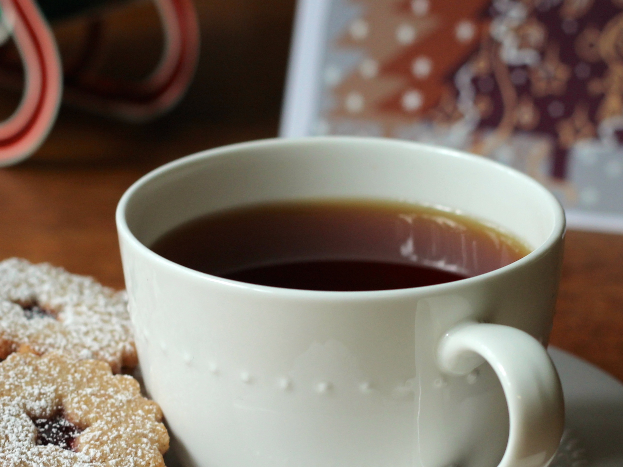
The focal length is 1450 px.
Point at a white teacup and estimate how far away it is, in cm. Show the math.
Location: (344, 356)
Opposite edges: (125, 274), (560, 422)
Apparent size = √((560 − 125)² + (422 − 274)²) = 459 px
Actual size ≈ 9.4 cm
Depth = focal length × actual size / apparent size = 1450 × 9.4 / 459 = 29.7 cm
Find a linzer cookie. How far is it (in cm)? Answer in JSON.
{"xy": [53, 442], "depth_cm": 30.9}
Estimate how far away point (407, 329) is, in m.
0.28
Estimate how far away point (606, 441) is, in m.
0.33
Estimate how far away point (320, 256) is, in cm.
36.0
